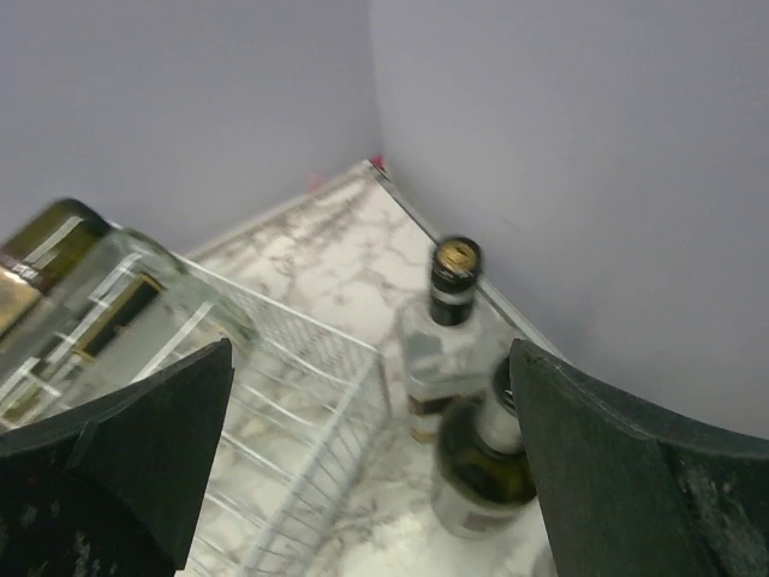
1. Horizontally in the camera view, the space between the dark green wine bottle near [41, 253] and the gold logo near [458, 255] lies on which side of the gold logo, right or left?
Left
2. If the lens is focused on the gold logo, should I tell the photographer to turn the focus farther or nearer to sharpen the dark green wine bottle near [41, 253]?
Farther
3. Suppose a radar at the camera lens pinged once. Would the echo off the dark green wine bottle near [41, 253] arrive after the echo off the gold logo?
Yes
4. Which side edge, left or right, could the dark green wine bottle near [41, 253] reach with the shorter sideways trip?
Left
